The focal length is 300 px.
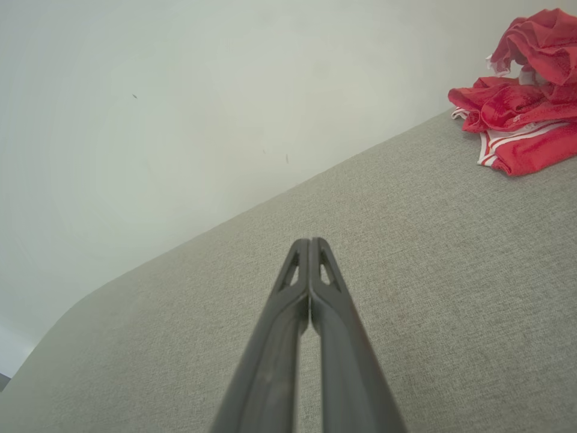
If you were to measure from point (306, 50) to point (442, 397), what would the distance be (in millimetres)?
558

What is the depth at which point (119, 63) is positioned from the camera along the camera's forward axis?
58.1 centimetres

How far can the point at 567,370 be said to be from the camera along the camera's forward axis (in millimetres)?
121

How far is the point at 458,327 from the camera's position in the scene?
163 mm

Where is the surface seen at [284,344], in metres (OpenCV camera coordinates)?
(-0.001, 0.030, 0.068)

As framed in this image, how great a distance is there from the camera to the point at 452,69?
522 mm

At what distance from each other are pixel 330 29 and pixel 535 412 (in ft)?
1.896

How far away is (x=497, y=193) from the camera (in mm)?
223

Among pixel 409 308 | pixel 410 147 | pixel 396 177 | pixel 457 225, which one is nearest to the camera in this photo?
pixel 409 308

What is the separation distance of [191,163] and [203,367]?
1.622ft

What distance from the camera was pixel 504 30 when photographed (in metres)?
0.483

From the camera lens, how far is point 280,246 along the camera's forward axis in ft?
1.093

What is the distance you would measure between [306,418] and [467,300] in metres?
0.126

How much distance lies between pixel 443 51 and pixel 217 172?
1.626ft

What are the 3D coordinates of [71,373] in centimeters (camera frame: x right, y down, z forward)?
(-27.0, 19.5, 37.2)

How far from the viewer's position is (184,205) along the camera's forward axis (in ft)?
2.343

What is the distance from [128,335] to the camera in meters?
0.362

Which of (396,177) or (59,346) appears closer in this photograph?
(396,177)

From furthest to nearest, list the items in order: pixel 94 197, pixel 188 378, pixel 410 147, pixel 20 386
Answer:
pixel 94 197
pixel 20 386
pixel 410 147
pixel 188 378

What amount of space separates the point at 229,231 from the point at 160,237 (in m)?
0.384

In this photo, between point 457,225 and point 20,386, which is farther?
point 20,386

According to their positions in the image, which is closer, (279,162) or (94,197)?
(279,162)

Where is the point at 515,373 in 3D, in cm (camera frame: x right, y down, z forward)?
(11.7, 8.1, 13.2)
